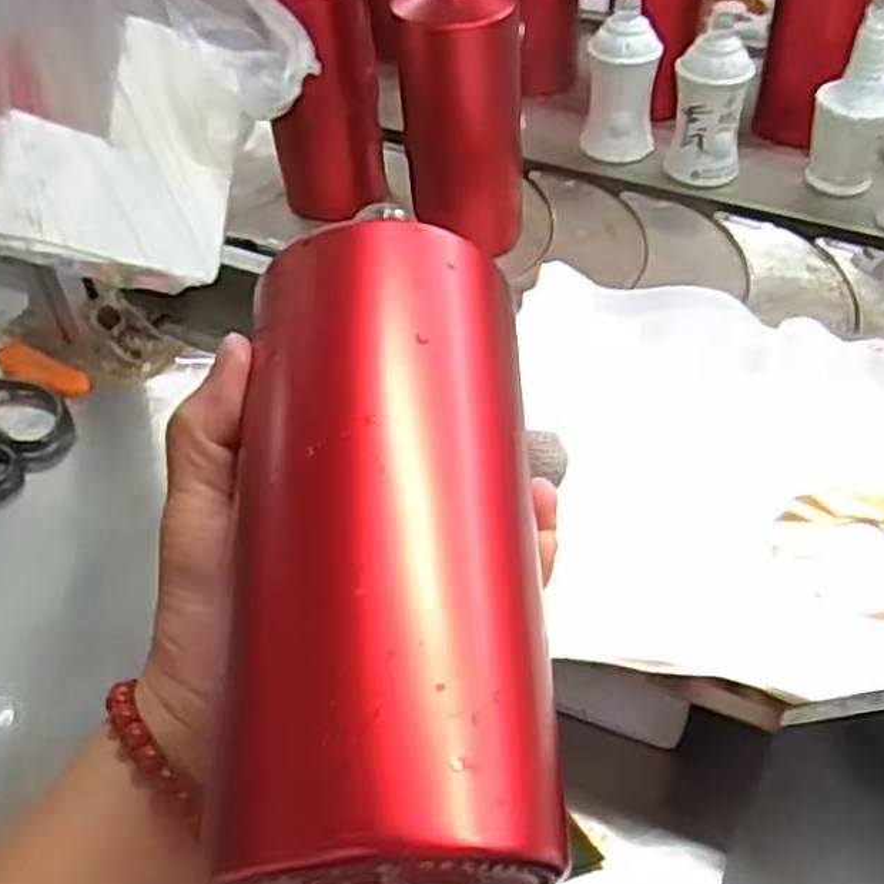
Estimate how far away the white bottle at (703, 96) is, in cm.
72.8
